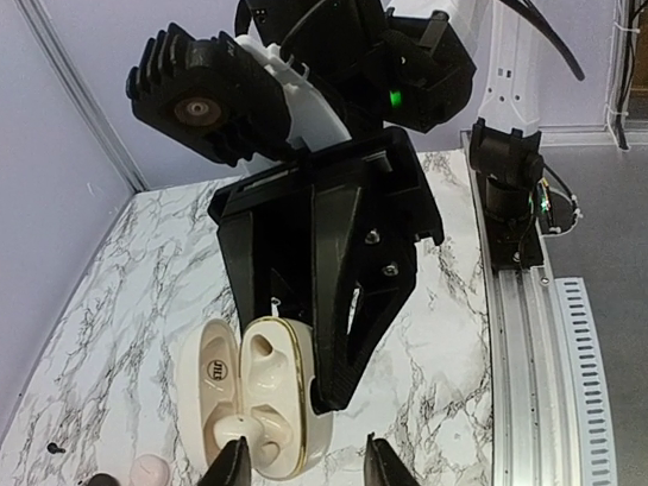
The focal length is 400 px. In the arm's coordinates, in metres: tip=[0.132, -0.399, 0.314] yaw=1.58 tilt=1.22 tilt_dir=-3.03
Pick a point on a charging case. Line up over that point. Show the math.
Charging case: at (246, 390)
Spot straight below the gripper: below the image
Offset right in the image: about -0.024 m
Offset up in the image: about 0.027 m
Image right, in the arm's axes = (cos(yaw), sin(yaw)) = (cos(1.58), sin(1.58)) = (-0.009, 1.000)
Image up, in the arm's axes = (-sin(yaw), cos(yaw)) = (-1.000, -0.009)
Move = offset right * image right + offset up * image up = -0.024 * (-0.009, 1.000) + 0.027 * (-1.000, -0.009) = (-0.027, -0.024) m
New position = tip + move = (0.132, -0.399) + (-0.027, -0.024) = (0.105, -0.423) m
Distance to move = sqrt((-0.027)^2 + (-0.024)^2) = 0.036 m
Lined up to begin with (within 0.02 m)? 0.036 >= 0.02, so no
